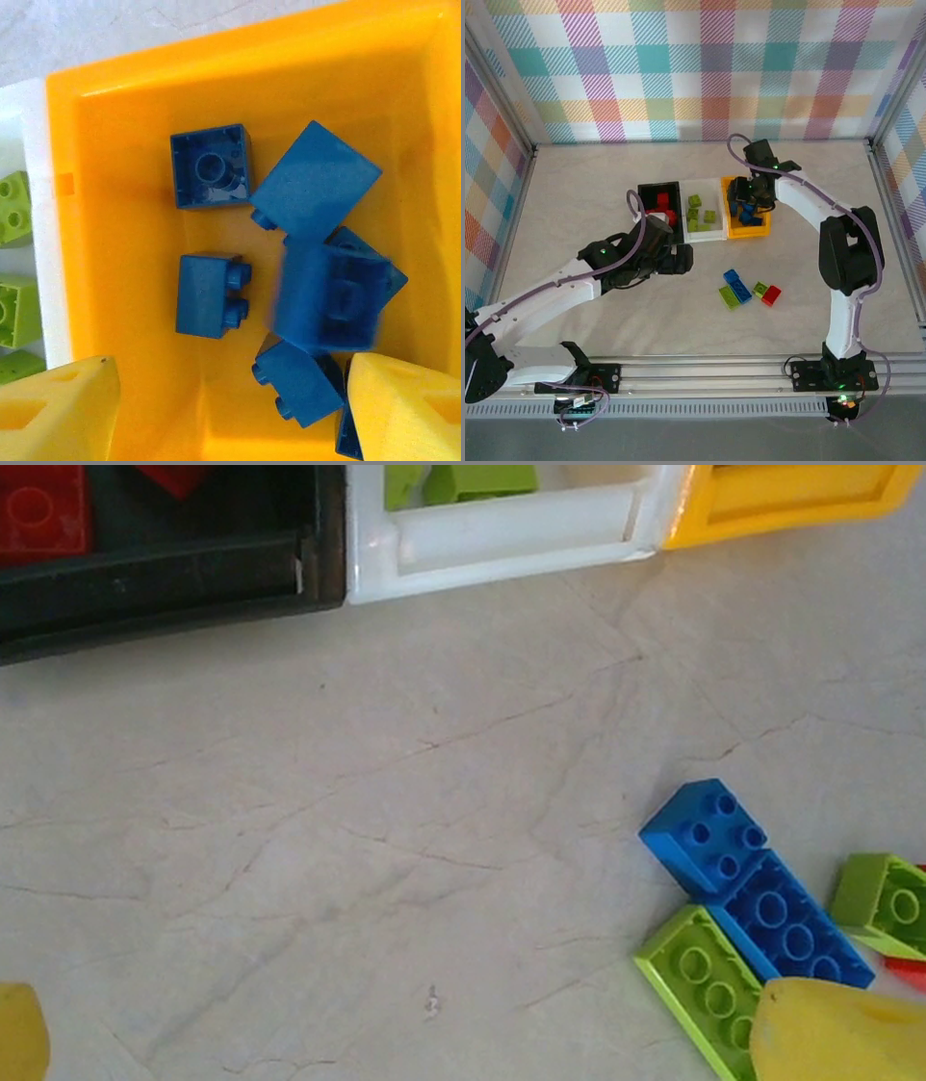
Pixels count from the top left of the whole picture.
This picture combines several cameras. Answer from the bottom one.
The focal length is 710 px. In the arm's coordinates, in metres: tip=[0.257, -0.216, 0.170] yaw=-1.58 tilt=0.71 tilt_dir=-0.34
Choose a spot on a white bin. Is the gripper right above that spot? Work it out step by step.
White bin: pixel (493, 552)
Going straight down, the gripper lands at: (274, 949)
Offset right in the picture ≈ 0.065 m
Offset up in the picture ≈ 0.131 m
Picture right, in the arm's axes = (cos(yaw), sin(yaw)) = (cos(-1.58), sin(-1.58)) = (-0.009, -1.000)
Picture up, in the arm's axes = (-sin(yaw), cos(yaw)) = (1.000, -0.009)
Move = offset right * picture right + offset up * picture up = 0.065 * (-0.009, -1.000) + 0.131 * (1.000, -0.009) = (0.130, -0.066) m
New position = tip + move = (0.257, -0.216) + (0.130, -0.066) = (0.387, -0.282) m
Distance to move = sqrt(0.130^2 + (-0.066)^2) = 0.146 m
Lined up (within 0.02 m)? 0.146 >= 0.02, so no
